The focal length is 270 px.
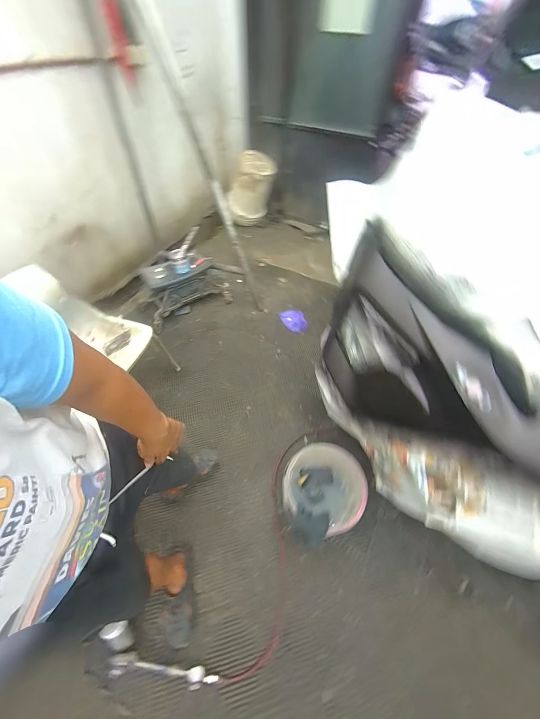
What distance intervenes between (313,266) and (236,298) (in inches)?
33.29

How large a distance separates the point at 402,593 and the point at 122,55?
112.69 inches

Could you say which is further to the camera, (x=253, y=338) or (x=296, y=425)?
(x=253, y=338)

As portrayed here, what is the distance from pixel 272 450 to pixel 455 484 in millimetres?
867

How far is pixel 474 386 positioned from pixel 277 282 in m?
1.820

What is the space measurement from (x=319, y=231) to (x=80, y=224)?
1973 millimetres

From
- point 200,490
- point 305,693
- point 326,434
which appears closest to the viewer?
point 305,693

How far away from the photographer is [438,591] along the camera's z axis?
1.031m

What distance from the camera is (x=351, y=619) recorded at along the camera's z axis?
984 mm

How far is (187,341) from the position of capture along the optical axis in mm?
1858

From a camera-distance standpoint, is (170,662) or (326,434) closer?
(170,662)

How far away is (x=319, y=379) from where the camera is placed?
1.135 meters

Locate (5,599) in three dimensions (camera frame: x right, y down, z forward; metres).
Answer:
(-0.230, 0.209, 0.235)

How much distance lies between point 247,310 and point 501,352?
5.316 ft

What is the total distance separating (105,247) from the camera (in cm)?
189.8

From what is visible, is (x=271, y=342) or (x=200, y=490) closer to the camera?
(x=200, y=490)

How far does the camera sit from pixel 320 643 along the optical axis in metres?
0.960

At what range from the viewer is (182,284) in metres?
1.800

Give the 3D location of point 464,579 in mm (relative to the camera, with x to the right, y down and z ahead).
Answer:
(774, 876, 1075)

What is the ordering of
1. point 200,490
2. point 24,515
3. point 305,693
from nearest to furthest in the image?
1. point 24,515
2. point 305,693
3. point 200,490

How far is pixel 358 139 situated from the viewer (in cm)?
215.7

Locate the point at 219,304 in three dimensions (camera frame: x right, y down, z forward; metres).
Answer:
(-0.379, -0.410, 2.015)

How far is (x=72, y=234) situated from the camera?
67.74 inches
